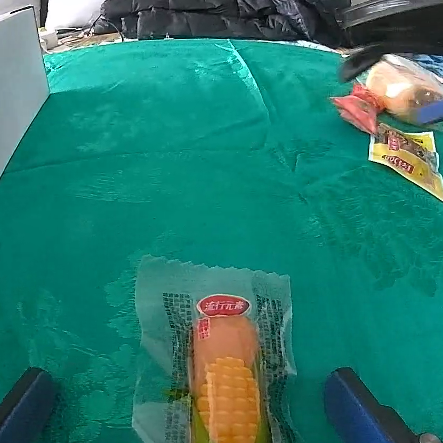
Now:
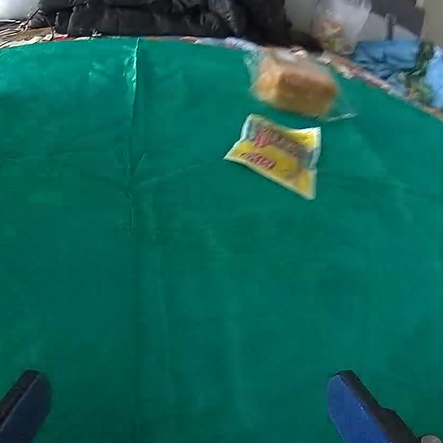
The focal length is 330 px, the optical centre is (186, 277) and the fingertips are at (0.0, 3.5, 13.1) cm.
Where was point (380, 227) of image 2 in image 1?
out of view
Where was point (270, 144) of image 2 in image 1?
[402, 147]
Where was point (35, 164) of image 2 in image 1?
[173, 162]
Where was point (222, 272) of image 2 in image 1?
[415, 285]
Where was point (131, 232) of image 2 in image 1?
[322, 242]
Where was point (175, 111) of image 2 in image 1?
[305, 111]
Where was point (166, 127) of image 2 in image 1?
[305, 127]
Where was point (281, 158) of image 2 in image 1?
[415, 162]
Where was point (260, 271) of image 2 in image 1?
[441, 282]
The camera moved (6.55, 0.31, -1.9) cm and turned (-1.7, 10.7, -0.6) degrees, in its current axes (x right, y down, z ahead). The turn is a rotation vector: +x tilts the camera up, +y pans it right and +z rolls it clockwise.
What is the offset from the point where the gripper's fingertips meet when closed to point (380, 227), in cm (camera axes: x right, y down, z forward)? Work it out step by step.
In image 1: out of view, so can't triangulate
Depth ≈ 21.6 cm
Right of the camera ≈ 14.7 cm
Down from the camera ≈ -3.8 cm
Offset = (right, down, depth) − fingertips = (14.7, -3.8, 21.6) − (0.0, 3.5, 13.1) = (14.7, -7.3, 8.5) cm
Would the fingertips close on that exact spot? no
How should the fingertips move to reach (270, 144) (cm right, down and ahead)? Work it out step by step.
In image 1: (402, 147)
Lens distortion: too large to triangulate
Depth ≈ 24.2 cm
Right of the camera ≈ 6.7 cm
Down from the camera ≈ -10.7 cm
Offset = (right, down, depth) − fingertips = (6.7, -10.7, 24.2) − (0.0, 3.5, 13.1) = (6.7, -14.2, 11.1) cm
Would the fingertips close on that exact spot? no
